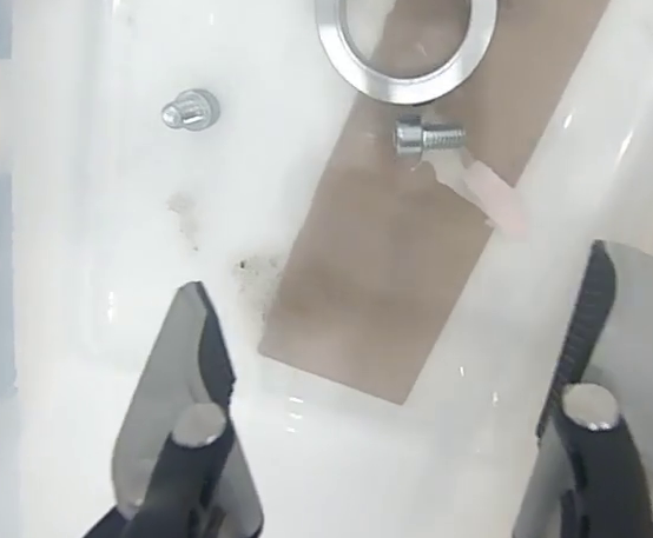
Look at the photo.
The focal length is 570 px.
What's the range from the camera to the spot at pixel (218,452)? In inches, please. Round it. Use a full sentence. From the lens, the spot at pixel (218,452) is about 3in away.
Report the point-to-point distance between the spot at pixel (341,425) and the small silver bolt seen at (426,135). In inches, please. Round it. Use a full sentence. The spot at pixel (341,425) and the small silver bolt seen at (426,135) are 5in apart.
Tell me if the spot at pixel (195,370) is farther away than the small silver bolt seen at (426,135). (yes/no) No
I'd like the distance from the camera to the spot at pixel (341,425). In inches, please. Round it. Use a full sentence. In camera coordinates, the spot at pixel (341,425) has a depth of 9in.
